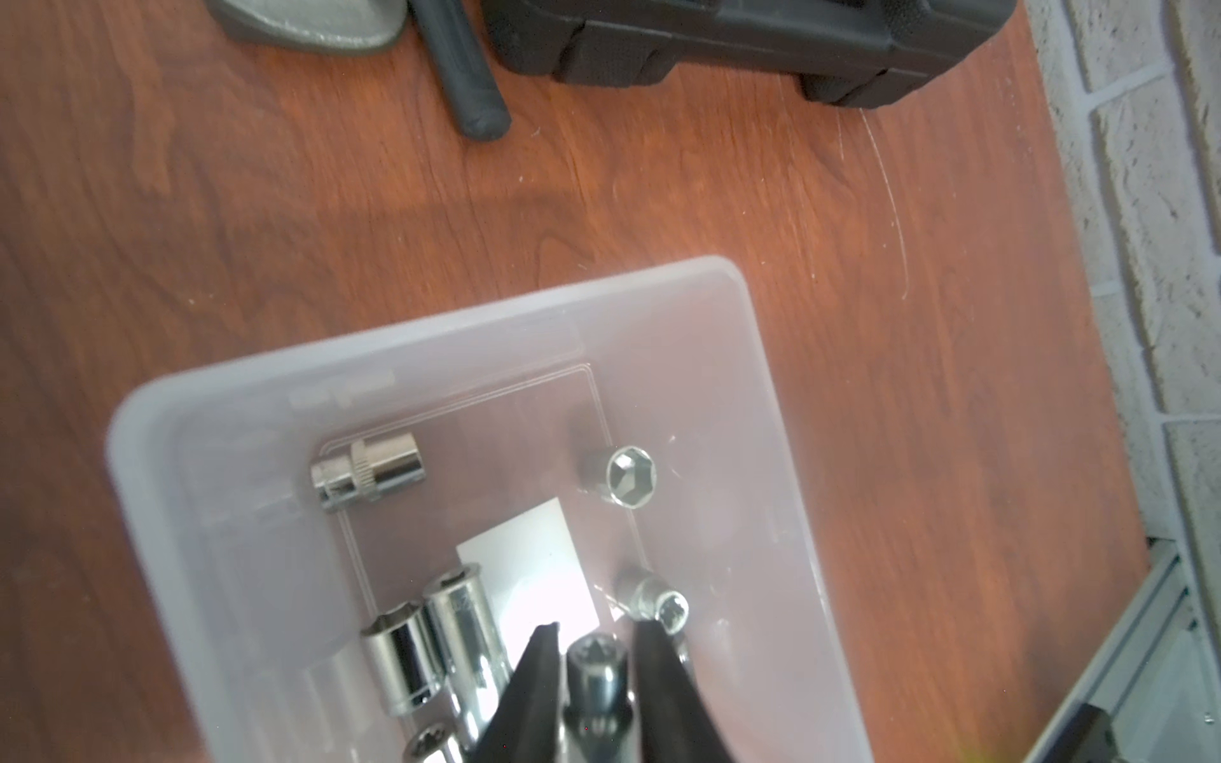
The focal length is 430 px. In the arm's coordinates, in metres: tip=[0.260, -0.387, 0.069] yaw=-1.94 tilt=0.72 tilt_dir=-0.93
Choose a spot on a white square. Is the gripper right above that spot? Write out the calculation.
White square: pixel (528, 561)
Where the gripper would land: (535, 571)
Gap right in the picture ≈ -0.002 m
Gap up in the picture ≈ 0.003 m
Picture right, in the arm's axes = (cos(yaw), sin(yaw)) = (cos(-1.94), sin(-1.94)) = (-0.361, -0.933)
Picture up, in the arm's axes = (-sin(yaw), cos(yaw)) = (0.933, -0.361)
Move = gap right × picture right + gap up × picture up = -0.002 × (-0.361, -0.933) + 0.003 × (0.933, -0.361) = (0.004, 0.001) m
Target = tip + move = (0.260, -0.387) + (0.004, 0.001) = (0.264, -0.386) m
Length of the move = √(0.004² + 0.001²) = 0.004 m
Lined up (within 0.02 m)? 0.004 < 0.02, so yes
